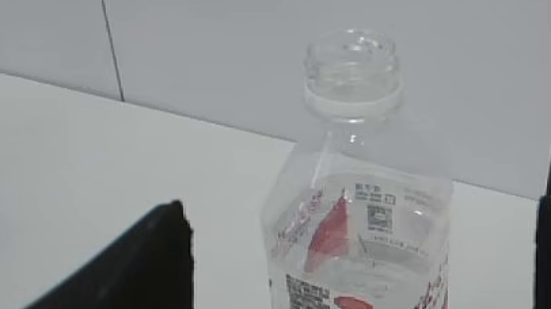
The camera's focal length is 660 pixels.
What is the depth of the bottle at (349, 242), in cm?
23.6
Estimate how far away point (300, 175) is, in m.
0.225
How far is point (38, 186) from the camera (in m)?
0.531
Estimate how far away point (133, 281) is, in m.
0.094
